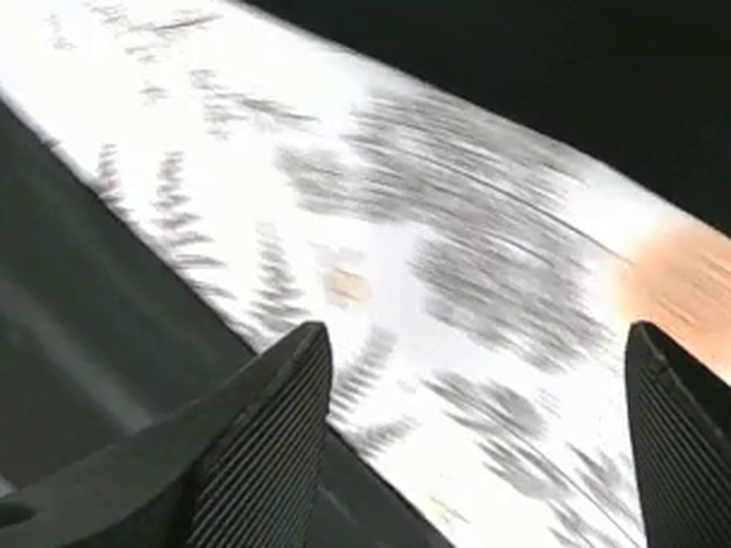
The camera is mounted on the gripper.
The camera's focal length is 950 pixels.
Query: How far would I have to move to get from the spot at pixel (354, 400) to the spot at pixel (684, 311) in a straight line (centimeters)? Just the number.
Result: 9.6
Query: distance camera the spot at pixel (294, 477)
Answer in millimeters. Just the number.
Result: 124
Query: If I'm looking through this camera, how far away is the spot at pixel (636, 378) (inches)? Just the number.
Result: 5.4
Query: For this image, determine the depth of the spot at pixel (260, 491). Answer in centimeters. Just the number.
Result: 10.7
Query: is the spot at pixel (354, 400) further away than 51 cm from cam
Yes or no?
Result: No.
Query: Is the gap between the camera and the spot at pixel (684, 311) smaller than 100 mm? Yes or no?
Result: No.
